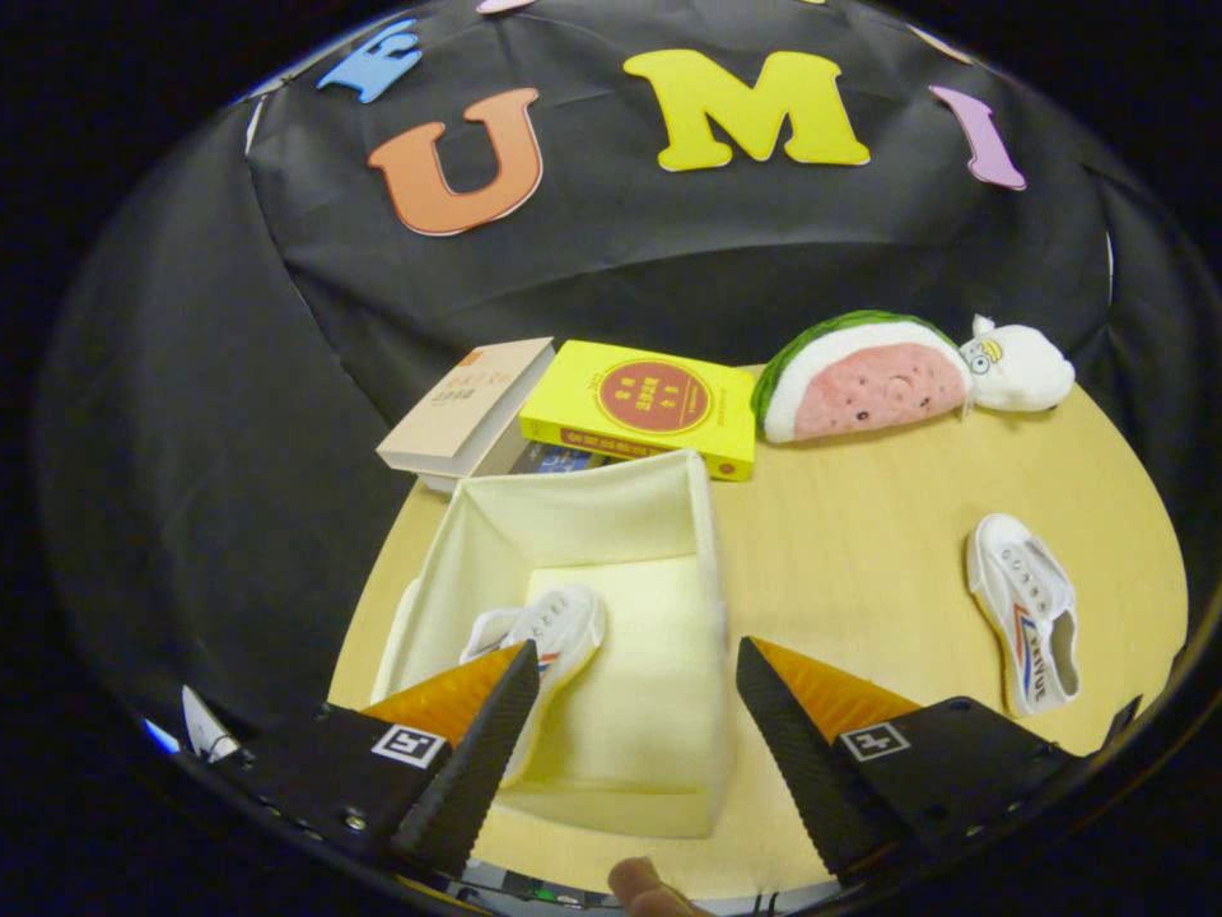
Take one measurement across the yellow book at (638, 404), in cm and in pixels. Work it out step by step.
Actual size: about 26.4 cm
Opposite edges: (537, 384), (754, 429)
Apparent size = sqrt((754 - 537)^2 + (429 - 384)^2) = 222 px
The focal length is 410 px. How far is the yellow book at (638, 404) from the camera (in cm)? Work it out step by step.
Distance from the camera = focal length * actual size / apparent size = 410 * 26.4 / 222 = 48.8 cm
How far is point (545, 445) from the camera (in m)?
0.480
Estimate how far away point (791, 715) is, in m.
0.088
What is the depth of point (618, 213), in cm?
53.4
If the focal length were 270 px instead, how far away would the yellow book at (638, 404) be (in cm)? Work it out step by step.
Distance from the camera = focal length * actual size / apparent size = 270 * 26.4 / 222 = 32.1 cm
